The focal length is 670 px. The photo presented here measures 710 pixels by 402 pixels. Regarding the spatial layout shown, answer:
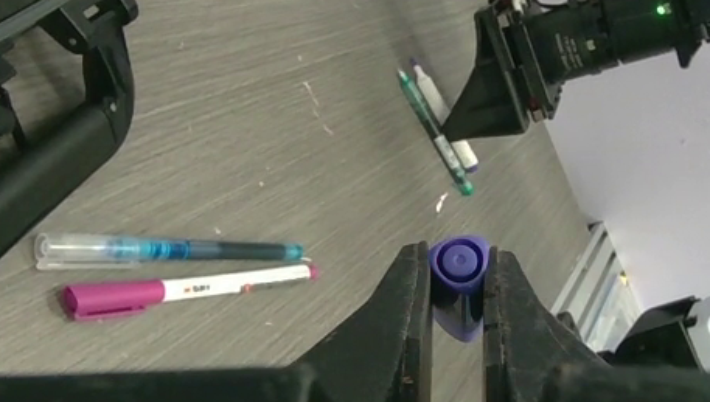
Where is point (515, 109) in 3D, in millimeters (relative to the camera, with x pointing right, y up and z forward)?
(124, 71, 507)

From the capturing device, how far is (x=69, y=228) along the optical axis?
11.99 inches

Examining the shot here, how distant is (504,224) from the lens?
0.608m

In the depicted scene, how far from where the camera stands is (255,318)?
36.6 centimetres

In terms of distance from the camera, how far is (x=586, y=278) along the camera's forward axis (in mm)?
718

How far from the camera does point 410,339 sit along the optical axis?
9.0 centimetres

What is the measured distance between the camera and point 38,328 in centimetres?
28.5

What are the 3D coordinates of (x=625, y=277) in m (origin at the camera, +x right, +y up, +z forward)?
(0.342, -0.097, 0.811)

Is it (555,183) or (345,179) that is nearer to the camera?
(345,179)

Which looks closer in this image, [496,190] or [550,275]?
[496,190]

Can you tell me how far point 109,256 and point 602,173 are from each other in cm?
62.4

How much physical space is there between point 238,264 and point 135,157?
0.074m

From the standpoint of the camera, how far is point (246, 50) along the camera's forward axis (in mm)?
416

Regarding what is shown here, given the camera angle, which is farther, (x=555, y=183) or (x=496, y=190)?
(x=555, y=183)

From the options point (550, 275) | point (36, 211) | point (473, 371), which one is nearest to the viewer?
point (473, 371)

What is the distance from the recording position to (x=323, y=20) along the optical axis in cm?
48.2

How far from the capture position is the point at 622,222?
79.0 centimetres

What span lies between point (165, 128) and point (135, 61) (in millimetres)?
36

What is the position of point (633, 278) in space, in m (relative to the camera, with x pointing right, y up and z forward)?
(0.351, -0.099, 0.807)

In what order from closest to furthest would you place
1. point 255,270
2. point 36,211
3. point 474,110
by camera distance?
point 36,211 < point 255,270 < point 474,110

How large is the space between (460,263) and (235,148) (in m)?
0.278

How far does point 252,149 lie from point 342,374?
0.327 metres

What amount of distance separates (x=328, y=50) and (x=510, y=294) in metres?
0.394
